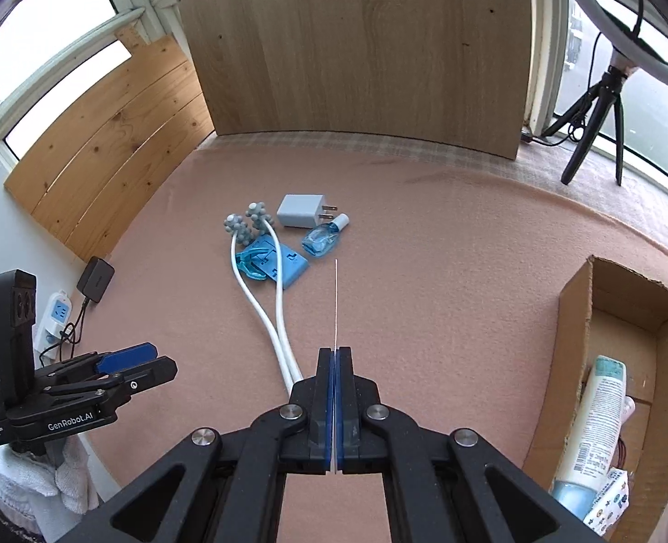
Query: Estimate the distance between the camera and the spot at pixel <458, 196>.
A. 293 mm
B. 145 mm
Result: A
Query: Estimate the distance between the camera and the spot at pixel <324, 285>.
A. 271 mm
B. 408 mm
C. 120 mm
D. 181 mm
Result: A
Query: Estimate the distance between the camera and the spot at pixel <489, 156>.
A. 473 mm
B. 325 mm
Result: B
Query: Estimate the distance between the camera and the spot at pixel <356, 81>.
A. 154 mm
B. 334 mm
Result: B
